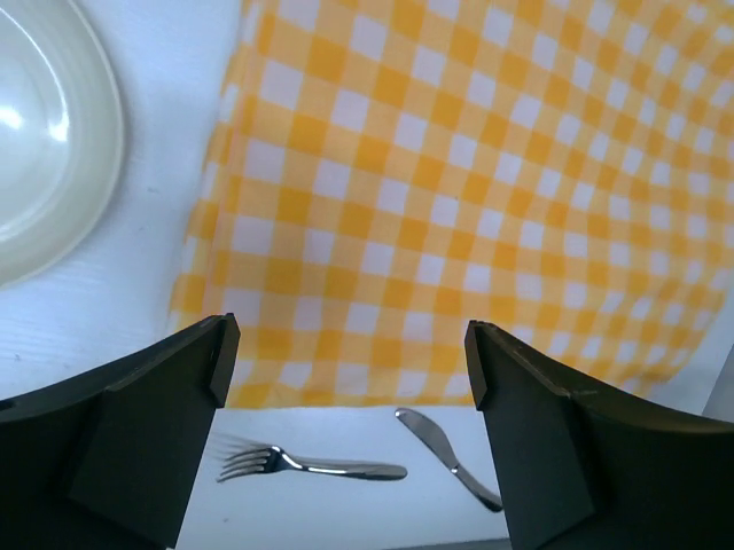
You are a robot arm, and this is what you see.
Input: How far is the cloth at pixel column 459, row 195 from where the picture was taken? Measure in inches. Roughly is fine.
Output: It's about 15 inches away.
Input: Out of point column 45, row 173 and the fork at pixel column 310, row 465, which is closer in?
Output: Looks like point column 45, row 173.
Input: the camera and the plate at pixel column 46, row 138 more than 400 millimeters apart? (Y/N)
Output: N
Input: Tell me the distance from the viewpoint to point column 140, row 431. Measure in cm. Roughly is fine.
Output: Estimated at 9 centimeters.
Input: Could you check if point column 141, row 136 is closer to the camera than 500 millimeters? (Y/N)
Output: Y
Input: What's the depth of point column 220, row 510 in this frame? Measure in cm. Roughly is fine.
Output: Roughly 37 centimeters.
